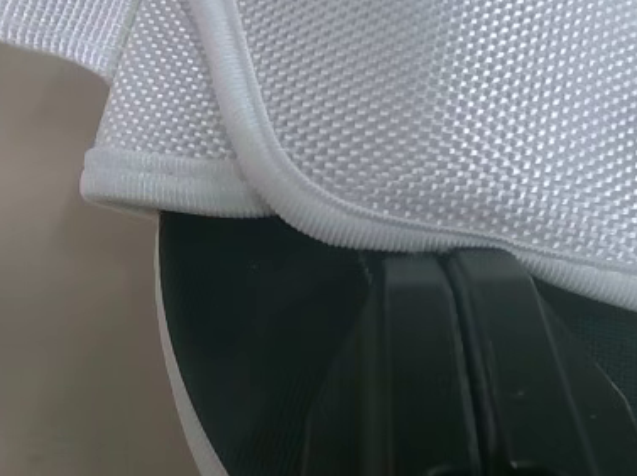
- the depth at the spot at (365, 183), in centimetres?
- About 9.3 centimetres.
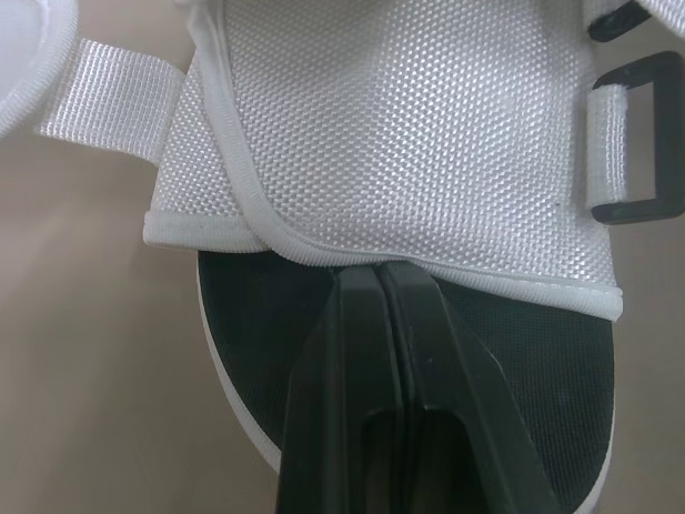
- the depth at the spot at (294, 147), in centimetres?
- About 9.5 centimetres.
